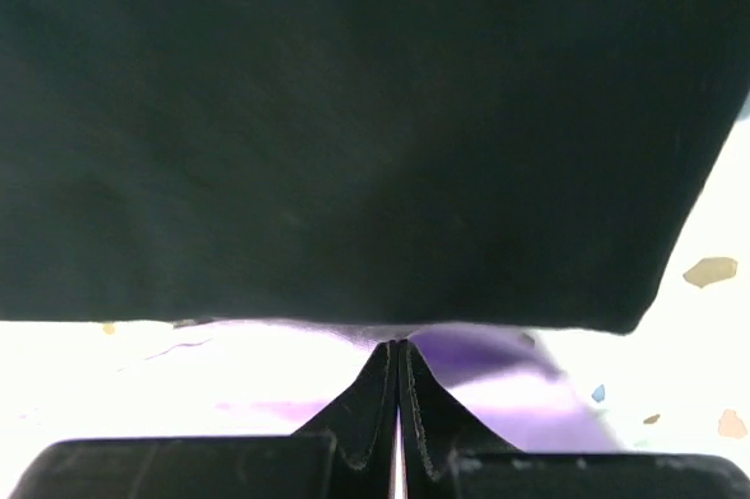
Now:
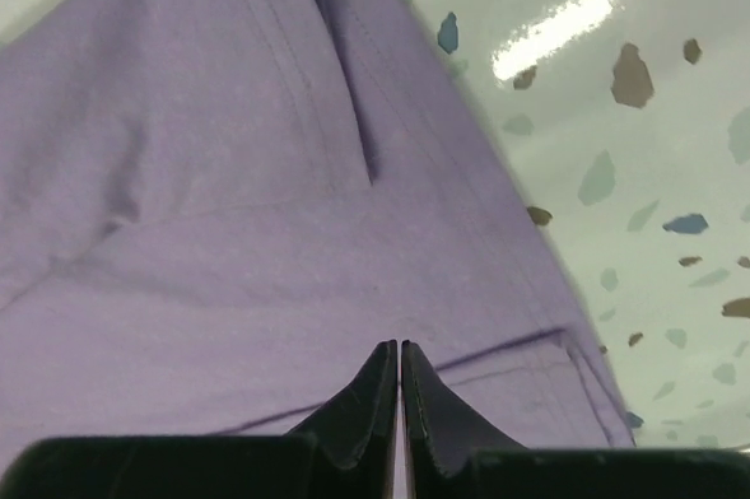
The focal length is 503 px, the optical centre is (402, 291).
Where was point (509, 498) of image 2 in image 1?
on the gripper
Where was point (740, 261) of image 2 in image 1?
out of view
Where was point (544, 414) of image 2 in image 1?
out of view
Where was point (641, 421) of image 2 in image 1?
out of view
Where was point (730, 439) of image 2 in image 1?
out of view
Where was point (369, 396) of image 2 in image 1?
on the gripper
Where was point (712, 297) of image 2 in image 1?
out of view
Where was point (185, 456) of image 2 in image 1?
on the gripper
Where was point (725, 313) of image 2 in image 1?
out of view
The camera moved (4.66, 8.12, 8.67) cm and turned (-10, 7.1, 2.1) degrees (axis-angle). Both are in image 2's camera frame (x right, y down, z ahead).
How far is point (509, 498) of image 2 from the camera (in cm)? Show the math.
Match in image 1: it moves with the camera, so can't triangulate
Depth ≈ 3.1 cm
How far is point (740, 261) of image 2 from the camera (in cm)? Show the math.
Match in image 1: out of view, so can't triangulate
Depth ≈ 19.8 cm
